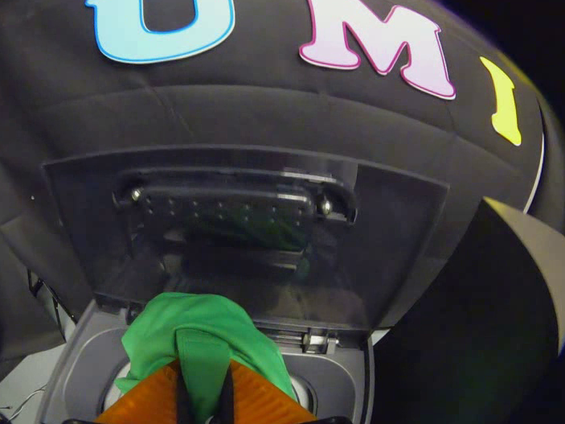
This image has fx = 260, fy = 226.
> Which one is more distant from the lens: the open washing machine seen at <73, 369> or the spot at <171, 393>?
open washing machine seen at <73, 369>
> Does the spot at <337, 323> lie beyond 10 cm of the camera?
yes
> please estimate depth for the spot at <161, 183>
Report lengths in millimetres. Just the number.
180
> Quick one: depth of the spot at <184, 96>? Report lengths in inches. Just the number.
16.9
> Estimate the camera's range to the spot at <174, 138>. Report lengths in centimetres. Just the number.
47.3
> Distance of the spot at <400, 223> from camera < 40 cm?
yes
